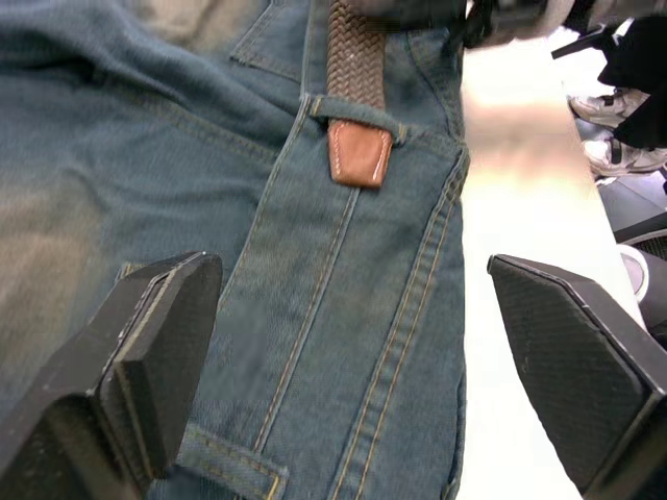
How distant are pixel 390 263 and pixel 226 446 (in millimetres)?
97

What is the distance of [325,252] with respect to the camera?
0.174 meters

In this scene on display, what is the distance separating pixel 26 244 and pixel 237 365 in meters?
0.091

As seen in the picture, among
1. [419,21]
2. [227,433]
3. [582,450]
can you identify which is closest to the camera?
[582,450]

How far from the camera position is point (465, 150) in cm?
20.7

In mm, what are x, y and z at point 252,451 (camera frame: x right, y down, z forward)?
(-29, 72, 144)

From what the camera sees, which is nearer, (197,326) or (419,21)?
(197,326)

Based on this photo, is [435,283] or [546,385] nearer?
[546,385]

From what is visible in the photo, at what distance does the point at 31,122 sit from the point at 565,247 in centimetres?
26.0

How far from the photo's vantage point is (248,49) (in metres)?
0.220

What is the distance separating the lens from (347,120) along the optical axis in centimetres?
19.1

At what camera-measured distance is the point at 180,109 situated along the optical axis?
185mm

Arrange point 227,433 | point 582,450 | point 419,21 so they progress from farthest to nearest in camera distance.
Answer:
point 419,21 > point 227,433 > point 582,450

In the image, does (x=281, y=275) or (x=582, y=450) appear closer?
(x=582, y=450)

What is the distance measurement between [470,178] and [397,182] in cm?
5.8

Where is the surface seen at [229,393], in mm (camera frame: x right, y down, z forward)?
(-38, 53, 151)

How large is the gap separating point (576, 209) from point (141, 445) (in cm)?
24.0

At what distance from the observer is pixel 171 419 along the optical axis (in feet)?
0.225

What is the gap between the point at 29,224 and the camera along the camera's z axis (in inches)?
6.08

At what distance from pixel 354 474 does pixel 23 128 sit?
0.633 ft

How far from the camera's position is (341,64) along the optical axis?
0.644 ft

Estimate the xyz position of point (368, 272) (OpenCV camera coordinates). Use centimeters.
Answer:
(1.5, 1.0, 17.7)

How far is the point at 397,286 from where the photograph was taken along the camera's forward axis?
7.04 inches
